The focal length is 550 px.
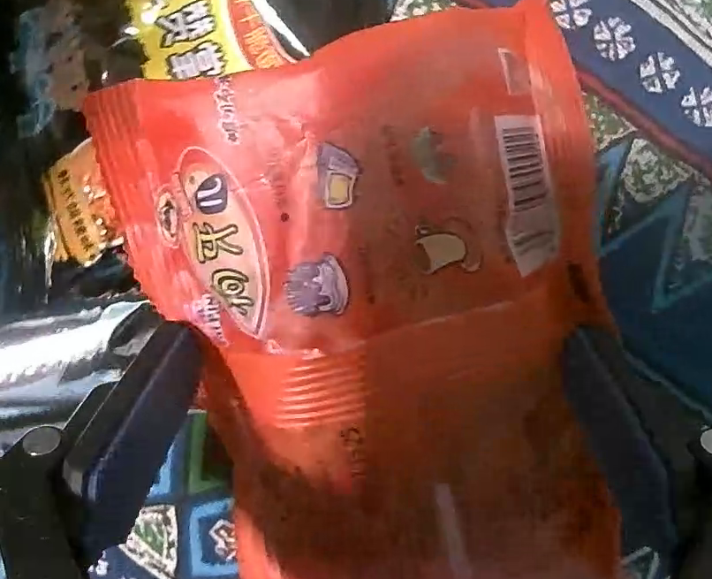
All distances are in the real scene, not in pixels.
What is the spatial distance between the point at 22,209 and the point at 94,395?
69 millimetres

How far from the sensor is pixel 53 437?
0.076 meters

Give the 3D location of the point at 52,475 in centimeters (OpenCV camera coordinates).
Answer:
(-4.5, 2.9, 6.9)

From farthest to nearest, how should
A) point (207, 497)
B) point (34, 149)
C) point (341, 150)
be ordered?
point (207, 497) > point (34, 149) > point (341, 150)

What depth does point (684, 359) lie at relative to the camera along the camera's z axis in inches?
4.88

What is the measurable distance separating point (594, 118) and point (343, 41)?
67 mm

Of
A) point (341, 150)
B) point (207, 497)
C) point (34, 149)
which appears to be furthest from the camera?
point (207, 497)

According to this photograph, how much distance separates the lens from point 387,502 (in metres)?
0.108

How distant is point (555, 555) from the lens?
0.364ft

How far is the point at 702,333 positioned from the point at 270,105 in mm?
119

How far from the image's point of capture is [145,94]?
0.098 meters

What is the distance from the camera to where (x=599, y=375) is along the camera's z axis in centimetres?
9.1

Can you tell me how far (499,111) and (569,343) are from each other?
0.154 feet

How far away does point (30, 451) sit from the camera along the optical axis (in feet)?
0.238

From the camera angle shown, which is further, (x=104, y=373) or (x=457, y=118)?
(x=104, y=373)

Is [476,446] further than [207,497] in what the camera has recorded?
No

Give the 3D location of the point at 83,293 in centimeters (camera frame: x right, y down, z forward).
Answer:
(-6.6, 0.3, 12.2)

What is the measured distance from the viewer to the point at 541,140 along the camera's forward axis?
97 mm

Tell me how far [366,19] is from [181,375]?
86 millimetres

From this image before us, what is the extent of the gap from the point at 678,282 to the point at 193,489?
140 millimetres

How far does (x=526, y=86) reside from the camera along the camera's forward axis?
0.312ft

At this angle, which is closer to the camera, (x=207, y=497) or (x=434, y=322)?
(x=434, y=322)

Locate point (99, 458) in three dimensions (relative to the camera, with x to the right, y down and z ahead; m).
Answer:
(-0.038, 0.027, 0.074)
